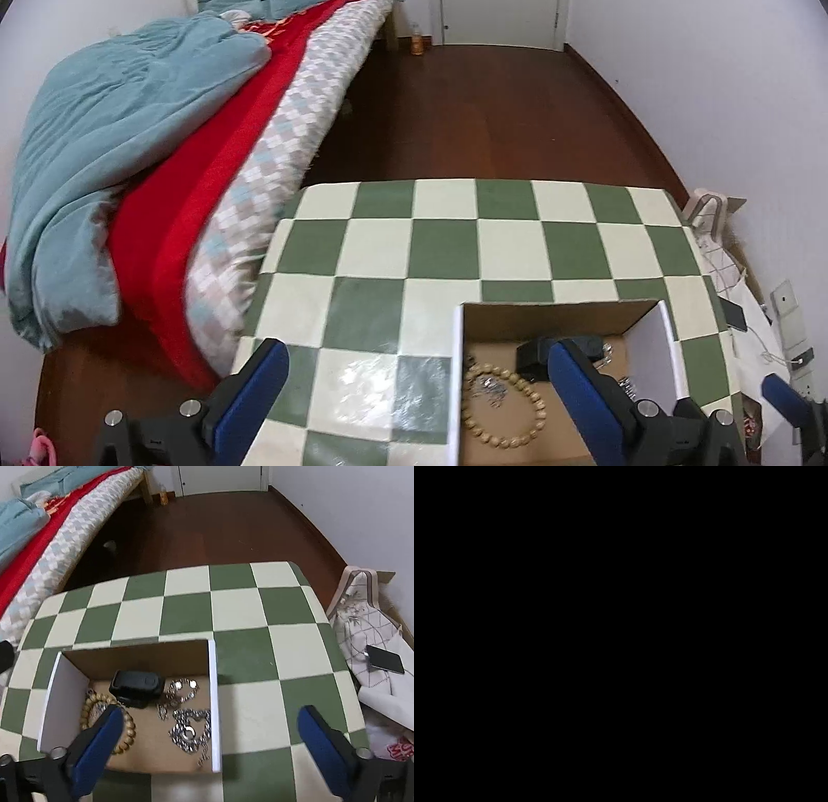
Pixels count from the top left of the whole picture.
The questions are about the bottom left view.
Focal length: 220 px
distance from camera to point column 170, row 485?
(a) 111.0 cm (b) 448.3 cm (c) 176.7 cm (d) 281.5 cm
(c) 176.7 cm
Estimate how far from the lens the open cardboard box near column 70, row 684 is.
(a) 13.7 cm (b) 22.0 cm (c) 8.5 cm (d) 5.3 cm
(b) 22.0 cm
camera to point column 278, row 605 distance pls
(a) 31.4 cm (b) 50.7 cm
(a) 31.4 cm
For this image, determine the depth of the green-and-white checkered table near column 248, row 610.
(a) 16.6 cm (b) 31.3 cm
(b) 31.3 cm
From the camera's point of view, is point column 375, row 709 or the phone near column 386, row 659 farther away?
(a) point column 375, row 709 (b) the phone near column 386, row 659
(b) the phone near column 386, row 659
Point column 339, row 499 or point column 90, row 695: which one is farther away from the camera?
(a) point column 90, row 695 (b) point column 339, row 499
(b) point column 339, row 499
